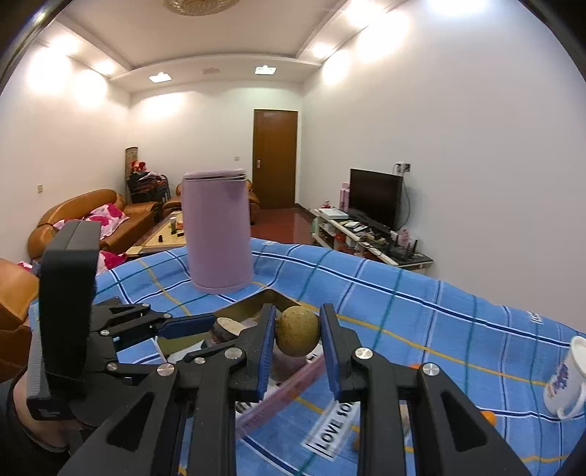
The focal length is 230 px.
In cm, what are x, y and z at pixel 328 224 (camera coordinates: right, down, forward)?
(35.6, -30.0, 240.3)

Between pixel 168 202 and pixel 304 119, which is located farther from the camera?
pixel 304 119

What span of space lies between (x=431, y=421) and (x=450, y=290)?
36.1cm

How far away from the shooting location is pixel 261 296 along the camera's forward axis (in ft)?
1.132

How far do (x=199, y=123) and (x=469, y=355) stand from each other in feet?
15.344

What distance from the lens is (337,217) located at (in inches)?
88.31

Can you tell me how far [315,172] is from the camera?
3.484 metres

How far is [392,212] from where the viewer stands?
5.460 ft

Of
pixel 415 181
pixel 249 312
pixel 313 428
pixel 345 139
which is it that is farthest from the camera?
pixel 345 139

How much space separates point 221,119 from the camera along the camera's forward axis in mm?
3595

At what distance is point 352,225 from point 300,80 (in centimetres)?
350.0

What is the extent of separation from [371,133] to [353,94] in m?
0.689

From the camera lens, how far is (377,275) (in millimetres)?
387

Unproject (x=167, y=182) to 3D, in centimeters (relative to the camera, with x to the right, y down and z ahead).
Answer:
(-228.8, -124.3, 344.2)

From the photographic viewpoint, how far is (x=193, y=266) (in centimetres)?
40.8

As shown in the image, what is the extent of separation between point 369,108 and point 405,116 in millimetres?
590

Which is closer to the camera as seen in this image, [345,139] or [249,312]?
[249,312]

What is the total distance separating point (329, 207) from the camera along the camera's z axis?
2634 millimetres

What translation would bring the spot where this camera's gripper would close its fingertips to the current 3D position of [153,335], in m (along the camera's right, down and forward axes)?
(-0.121, 0.034, 0.024)

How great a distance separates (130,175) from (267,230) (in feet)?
9.133

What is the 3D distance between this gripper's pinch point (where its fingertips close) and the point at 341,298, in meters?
0.252

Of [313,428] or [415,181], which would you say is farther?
[415,181]

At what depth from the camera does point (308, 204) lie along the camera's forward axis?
3.967 metres

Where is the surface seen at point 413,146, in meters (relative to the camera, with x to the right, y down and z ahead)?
(0.932, -0.831, 1.456)

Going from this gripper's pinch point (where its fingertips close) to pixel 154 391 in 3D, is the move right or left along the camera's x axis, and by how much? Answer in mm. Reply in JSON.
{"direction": "left", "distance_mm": 47}

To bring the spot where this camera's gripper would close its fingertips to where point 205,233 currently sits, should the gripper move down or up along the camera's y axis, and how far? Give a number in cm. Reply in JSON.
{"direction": "up", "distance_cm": 6.8}

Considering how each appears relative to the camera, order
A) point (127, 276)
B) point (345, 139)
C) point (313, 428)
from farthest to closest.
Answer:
point (345, 139)
point (127, 276)
point (313, 428)
